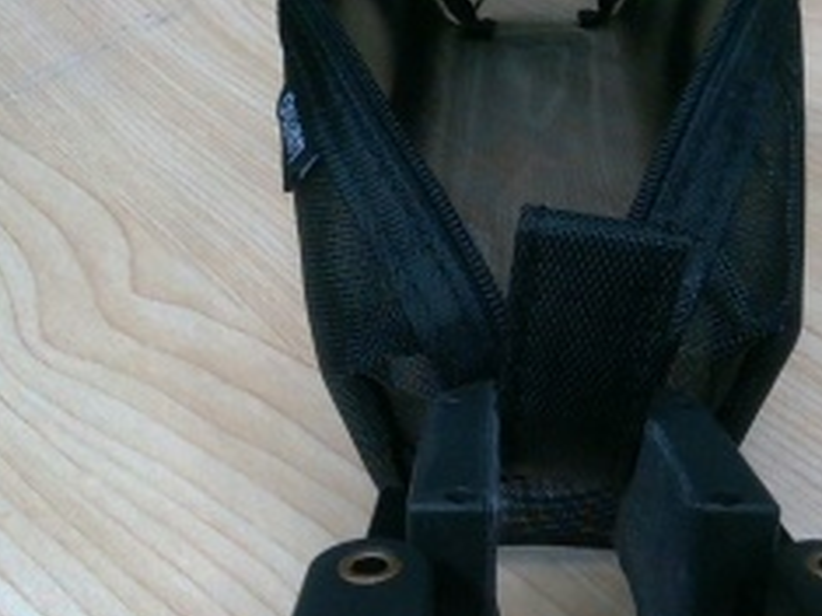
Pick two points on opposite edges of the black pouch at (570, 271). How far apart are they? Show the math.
True size ≈ 6.2 cm
Edges: (306, 271), (799, 271)
Apparent size = 799 − 306 = 493 px
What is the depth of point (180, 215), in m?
0.216
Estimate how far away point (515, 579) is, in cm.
14.7
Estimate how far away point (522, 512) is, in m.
0.117
